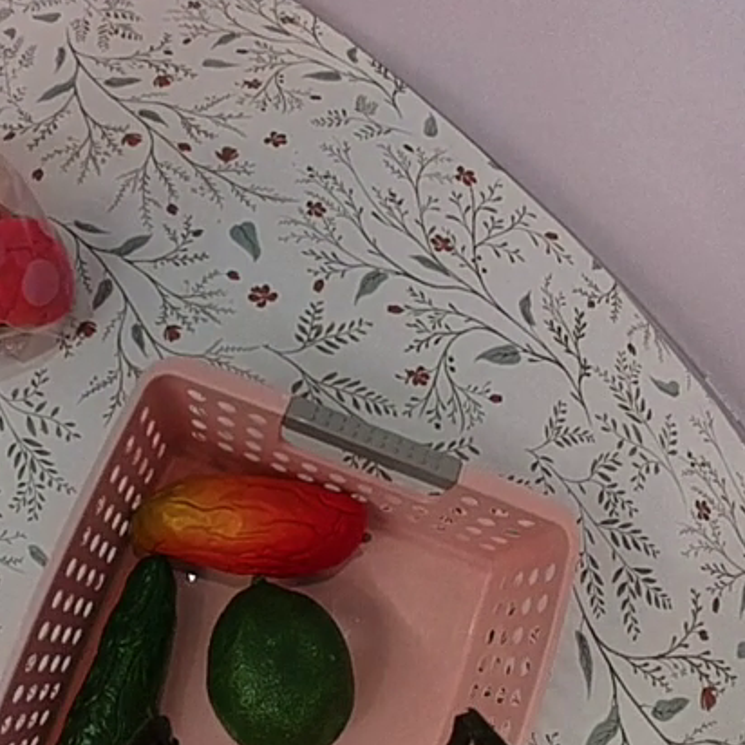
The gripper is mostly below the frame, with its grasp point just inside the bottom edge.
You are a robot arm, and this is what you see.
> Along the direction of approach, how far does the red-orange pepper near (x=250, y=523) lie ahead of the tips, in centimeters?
17 cm forward.
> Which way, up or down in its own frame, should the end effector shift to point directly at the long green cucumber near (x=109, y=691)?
It's down.
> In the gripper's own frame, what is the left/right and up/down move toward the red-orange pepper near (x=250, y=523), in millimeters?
It's 24 mm to the left and 71 mm down in the gripper's frame.
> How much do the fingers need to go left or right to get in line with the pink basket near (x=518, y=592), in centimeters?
That's 11 cm to the right.
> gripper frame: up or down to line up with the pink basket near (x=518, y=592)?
In the gripper frame, the vertical direction toward the pink basket near (x=518, y=592) is down.
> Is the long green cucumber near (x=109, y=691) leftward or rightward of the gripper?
Left, as far as I can tell.
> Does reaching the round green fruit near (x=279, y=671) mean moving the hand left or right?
Left.
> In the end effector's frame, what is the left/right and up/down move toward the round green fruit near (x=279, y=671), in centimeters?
Aligning the claw with the round green fruit near (x=279, y=671) in the gripper's own frame takes 1 cm to the left and 11 cm down.
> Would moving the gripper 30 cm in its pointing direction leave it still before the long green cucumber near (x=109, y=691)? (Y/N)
N
